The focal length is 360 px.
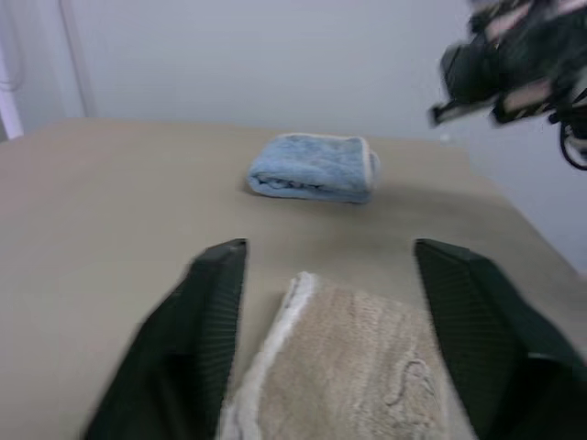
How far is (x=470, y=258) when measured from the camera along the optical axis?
3.20 inches

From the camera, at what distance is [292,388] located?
0.664ft

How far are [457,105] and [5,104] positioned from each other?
43.29 inches

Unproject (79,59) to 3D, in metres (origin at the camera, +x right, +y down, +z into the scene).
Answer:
(-0.493, -0.374, 0.823)

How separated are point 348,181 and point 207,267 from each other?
35.7 centimetres

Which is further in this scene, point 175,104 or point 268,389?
point 175,104

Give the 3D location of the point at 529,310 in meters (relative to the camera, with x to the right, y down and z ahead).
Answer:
(0.044, 0.017, 0.067)

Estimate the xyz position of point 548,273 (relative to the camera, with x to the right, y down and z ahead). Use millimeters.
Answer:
(229, 47, 322)

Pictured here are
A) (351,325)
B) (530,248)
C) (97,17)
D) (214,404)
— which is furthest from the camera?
(97,17)

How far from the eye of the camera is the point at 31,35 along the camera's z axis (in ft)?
2.732

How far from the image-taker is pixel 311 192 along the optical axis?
0.435m

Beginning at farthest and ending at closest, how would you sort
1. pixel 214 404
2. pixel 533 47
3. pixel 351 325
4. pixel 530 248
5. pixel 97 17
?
pixel 97 17
pixel 530 248
pixel 351 325
pixel 533 47
pixel 214 404

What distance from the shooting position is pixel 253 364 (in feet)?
0.711

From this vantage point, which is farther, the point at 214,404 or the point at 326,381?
the point at 326,381

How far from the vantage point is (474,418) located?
0.240 feet

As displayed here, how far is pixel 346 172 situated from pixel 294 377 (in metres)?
0.270

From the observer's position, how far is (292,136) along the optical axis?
1.705ft

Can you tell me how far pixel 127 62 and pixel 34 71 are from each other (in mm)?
273

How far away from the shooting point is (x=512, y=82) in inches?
7.34

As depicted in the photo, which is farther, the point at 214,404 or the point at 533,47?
the point at 533,47

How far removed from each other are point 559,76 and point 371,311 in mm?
177

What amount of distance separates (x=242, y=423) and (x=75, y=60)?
93.3 centimetres

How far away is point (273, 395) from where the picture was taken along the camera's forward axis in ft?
0.648
